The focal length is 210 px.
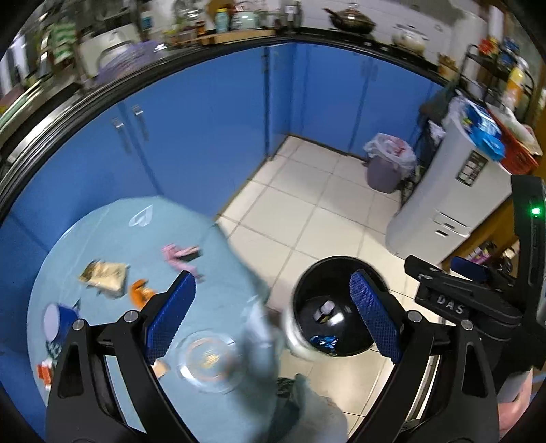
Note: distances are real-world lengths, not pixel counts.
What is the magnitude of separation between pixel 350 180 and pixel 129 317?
53.50 inches

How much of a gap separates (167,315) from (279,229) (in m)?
0.972

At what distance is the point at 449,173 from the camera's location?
0.530 meters

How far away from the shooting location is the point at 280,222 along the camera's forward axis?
1.067 m

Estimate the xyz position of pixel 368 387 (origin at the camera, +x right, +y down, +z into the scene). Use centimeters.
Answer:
(39.6, 69.0, 58.9)

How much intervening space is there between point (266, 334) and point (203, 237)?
170mm

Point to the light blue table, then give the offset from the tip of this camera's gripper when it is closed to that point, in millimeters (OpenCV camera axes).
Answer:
(112, 235), offset (-297, -5, 179)

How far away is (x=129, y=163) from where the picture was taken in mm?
466

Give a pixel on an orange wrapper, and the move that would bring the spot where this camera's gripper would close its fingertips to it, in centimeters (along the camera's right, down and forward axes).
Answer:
(140,291), offset (-18.1, 6.5, 10.6)

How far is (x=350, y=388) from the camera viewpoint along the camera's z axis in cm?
59.5

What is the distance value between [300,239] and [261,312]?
2.557 feet

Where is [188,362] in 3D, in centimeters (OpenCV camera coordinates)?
(-10.2, 17.6, 20.0)

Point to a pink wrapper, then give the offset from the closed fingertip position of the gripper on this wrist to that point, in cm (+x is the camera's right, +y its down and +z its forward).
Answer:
[179,253], offset (-12.6, 1.2, 13.7)

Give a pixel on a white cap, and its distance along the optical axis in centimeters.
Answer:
(326, 312), 55.7 centimeters

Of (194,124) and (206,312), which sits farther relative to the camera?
(194,124)

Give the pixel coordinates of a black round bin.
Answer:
(302, 289)

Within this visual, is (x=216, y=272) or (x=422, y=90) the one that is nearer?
(x=216, y=272)

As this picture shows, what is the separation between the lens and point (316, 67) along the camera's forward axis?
1013mm

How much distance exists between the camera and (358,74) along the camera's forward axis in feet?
3.024

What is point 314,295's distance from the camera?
622 mm

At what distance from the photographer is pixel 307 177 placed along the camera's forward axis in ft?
4.182

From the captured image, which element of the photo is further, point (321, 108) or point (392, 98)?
point (321, 108)

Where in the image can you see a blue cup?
[56,320]
